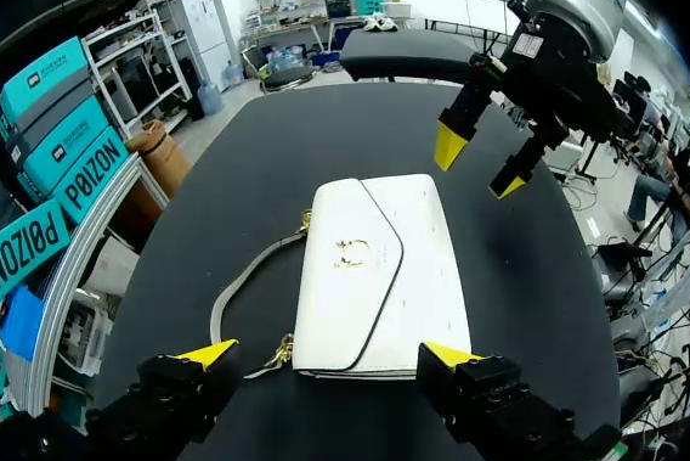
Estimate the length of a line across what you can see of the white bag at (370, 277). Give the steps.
Physical size ≈ 13.5 cm
Edge pixels: (301, 277), (458, 277)
Size in pixels = 458 - 301 = 157 px
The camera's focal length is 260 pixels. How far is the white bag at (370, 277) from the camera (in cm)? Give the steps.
Depth = focal length × physical size / size in pixels = 260 × 13.5 / 157 = 22.4 cm
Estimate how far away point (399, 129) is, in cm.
42.0
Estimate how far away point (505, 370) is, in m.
0.063
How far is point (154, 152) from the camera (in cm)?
77.1
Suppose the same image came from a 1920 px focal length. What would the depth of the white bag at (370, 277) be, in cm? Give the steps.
Depth = focal length × physical size / size in pixels = 1920 × 13.5 / 157 = 165.1 cm
